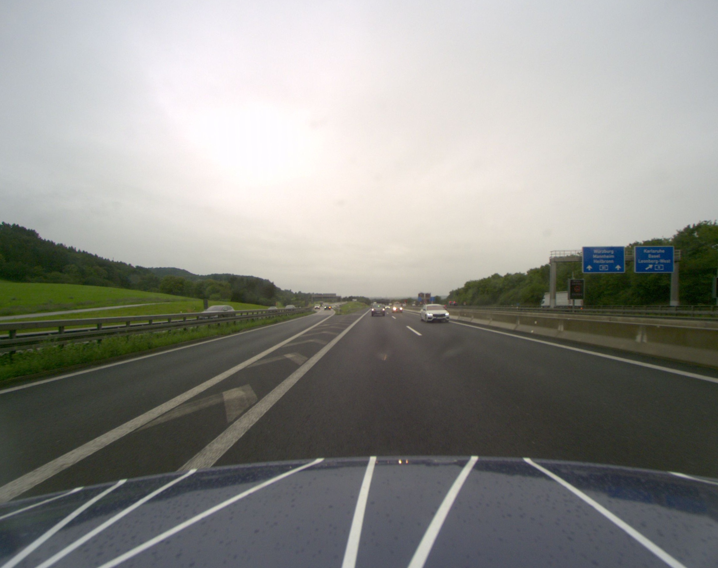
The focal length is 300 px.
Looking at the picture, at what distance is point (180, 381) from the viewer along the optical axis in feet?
23.0

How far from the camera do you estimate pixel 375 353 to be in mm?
9863

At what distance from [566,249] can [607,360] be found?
38294 mm

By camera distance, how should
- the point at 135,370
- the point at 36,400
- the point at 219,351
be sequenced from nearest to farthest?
the point at 36,400 < the point at 135,370 < the point at 219,351

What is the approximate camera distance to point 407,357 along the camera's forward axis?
891 cm

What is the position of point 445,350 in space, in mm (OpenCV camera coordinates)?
(3007, 2303, 10039)

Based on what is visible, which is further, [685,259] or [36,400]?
[685,259]

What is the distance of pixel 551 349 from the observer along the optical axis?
938 centimetres

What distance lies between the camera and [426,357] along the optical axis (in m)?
8.81

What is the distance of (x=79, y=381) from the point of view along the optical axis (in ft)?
24.3

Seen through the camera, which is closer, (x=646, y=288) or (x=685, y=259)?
(x=685, y=259)

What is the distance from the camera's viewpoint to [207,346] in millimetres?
13341

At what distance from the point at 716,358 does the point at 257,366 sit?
10672 millimetres

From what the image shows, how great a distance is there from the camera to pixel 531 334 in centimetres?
1278

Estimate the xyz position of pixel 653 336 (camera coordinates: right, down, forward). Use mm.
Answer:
(7578, 1332, 7228)

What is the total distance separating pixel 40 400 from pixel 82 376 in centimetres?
223

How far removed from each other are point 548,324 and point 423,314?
13031mm

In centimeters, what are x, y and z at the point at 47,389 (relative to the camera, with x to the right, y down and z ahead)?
(-694, 237, 692)

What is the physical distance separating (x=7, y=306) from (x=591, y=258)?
77926mm

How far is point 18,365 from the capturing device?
7.45 metres

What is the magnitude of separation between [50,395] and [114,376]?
5.23 feet

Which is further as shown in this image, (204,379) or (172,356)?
(172,356)

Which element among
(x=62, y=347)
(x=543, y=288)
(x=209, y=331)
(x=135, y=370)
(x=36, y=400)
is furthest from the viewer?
(x=543, y=288)
